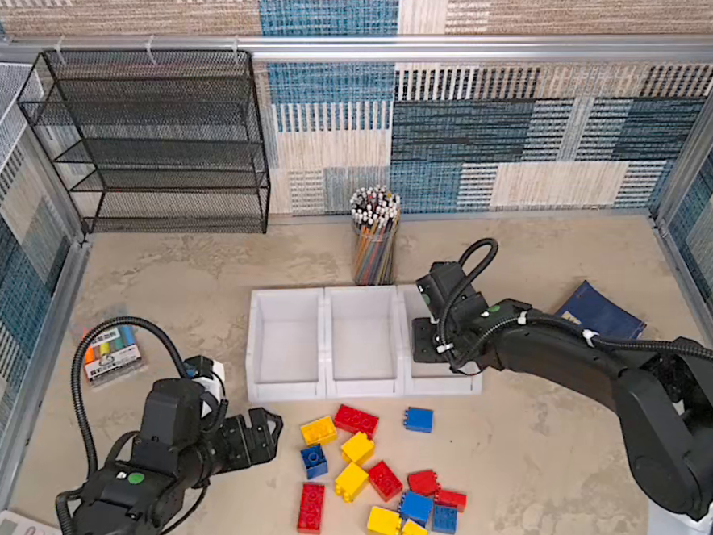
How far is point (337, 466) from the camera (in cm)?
90.1
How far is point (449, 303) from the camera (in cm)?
77.0
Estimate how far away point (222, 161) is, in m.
1.160
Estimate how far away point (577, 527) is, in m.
0.853
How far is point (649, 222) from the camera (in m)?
1.228
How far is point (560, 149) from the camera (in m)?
1.159
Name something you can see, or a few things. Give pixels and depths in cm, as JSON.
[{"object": "yellow brick", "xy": [353, 478], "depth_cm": 87.1}, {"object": "small red brick", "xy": [448, 497], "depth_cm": 87.5}, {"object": "yellow brick", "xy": [322, 432], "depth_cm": 93.2}, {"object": "dark blue brick", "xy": [314, 458], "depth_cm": 87.5}, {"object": "small blue brick", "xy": [415, 420], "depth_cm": 94.5}, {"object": "red brick", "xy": [381, 478], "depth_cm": 88.4}]
